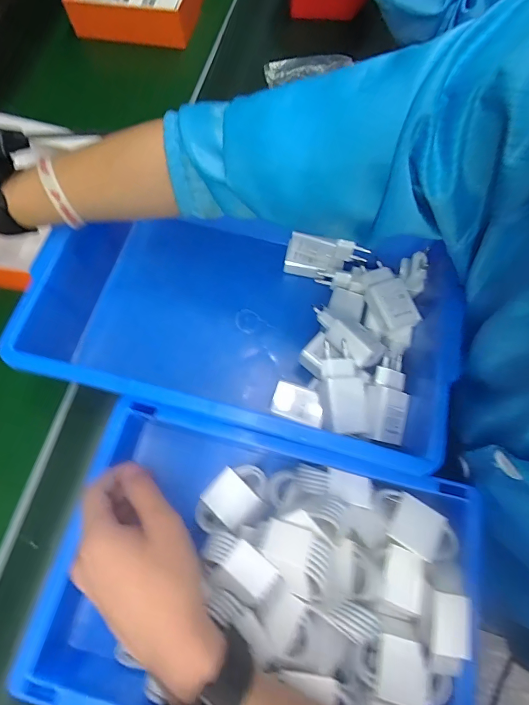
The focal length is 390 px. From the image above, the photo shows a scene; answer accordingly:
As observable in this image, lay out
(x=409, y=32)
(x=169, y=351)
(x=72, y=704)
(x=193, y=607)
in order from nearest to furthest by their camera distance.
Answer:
(x=193, y=607)
(x=72, y=704)
(x=169, y=351)
(x=409, y=32)

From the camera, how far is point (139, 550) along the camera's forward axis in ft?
0.85

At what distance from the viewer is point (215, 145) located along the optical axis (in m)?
0.28

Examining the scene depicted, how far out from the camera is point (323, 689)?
0.907ft

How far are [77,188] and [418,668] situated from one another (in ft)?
1.45

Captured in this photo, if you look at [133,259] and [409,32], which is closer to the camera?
[133,259]

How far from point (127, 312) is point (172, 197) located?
141 mm

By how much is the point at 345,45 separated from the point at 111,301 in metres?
0.57

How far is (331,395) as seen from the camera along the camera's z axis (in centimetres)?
34.0

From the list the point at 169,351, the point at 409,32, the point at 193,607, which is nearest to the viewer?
the point at 193,607

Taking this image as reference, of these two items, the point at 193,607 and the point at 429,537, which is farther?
the point at 429,537

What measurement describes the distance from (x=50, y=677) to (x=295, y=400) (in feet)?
0.87

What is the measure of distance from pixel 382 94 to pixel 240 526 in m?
0.33

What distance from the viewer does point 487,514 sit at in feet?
1.03

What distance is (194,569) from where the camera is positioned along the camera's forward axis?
267 millimetres

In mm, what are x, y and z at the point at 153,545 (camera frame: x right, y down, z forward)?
(-73, 125, 264)

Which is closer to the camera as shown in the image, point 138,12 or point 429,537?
point 429,537

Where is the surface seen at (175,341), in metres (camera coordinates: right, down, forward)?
(-0.095, -0.012, 0.416)

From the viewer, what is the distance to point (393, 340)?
1.290 feet

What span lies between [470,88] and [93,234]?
0.34 m

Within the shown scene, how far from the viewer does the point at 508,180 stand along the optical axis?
0.21 metres

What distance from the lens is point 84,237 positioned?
0.39 meters

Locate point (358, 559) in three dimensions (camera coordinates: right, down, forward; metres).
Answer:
(0.071, 0.155, 0.309)
